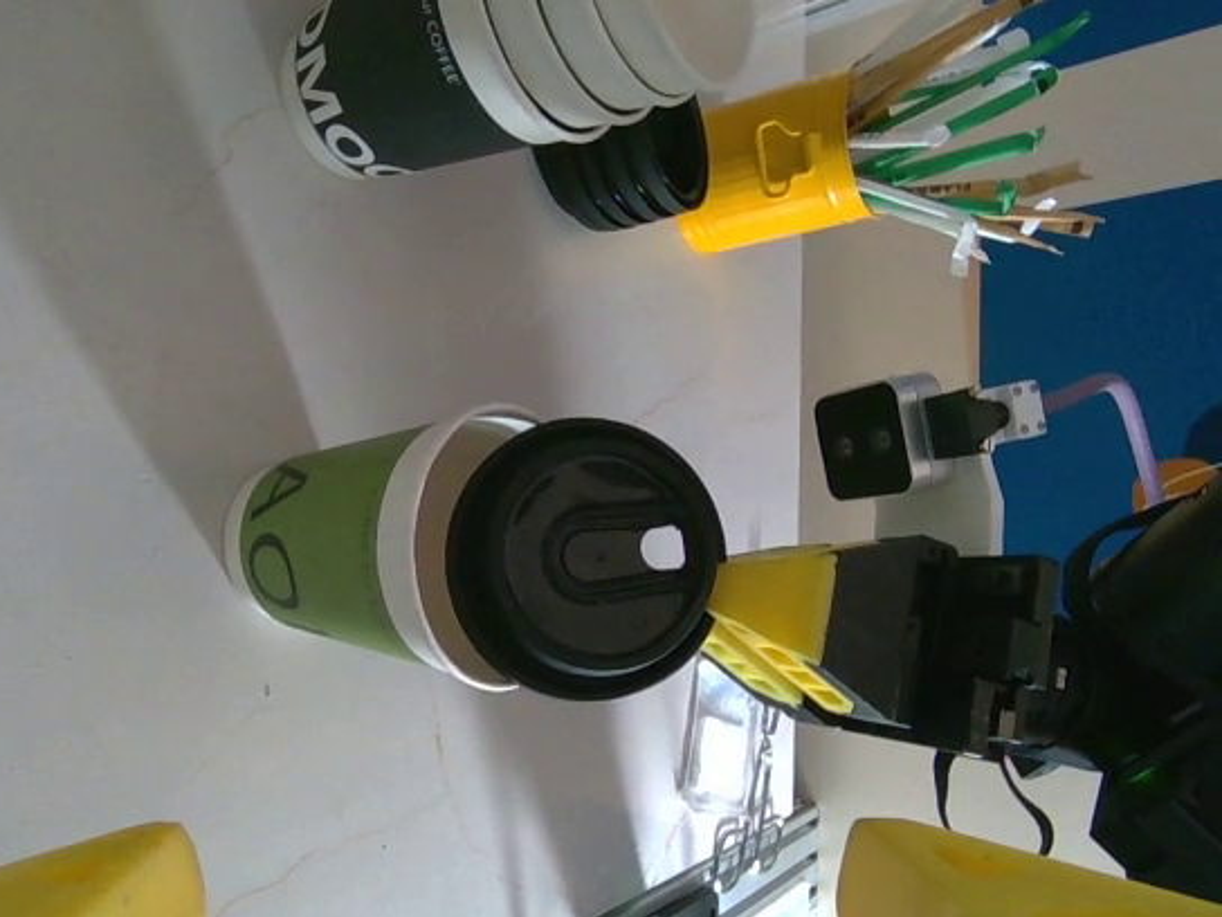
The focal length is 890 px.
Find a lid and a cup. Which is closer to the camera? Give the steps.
Lid: pixel (560, 601), depth: about 25.8 cm
Cup: pixel (396, 88), depth: about 30.0 cm
Depths: 25.8 < 30.0
Answer: lid
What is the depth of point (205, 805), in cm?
31.4
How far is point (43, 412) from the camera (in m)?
0.27
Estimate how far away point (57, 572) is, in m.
0.27
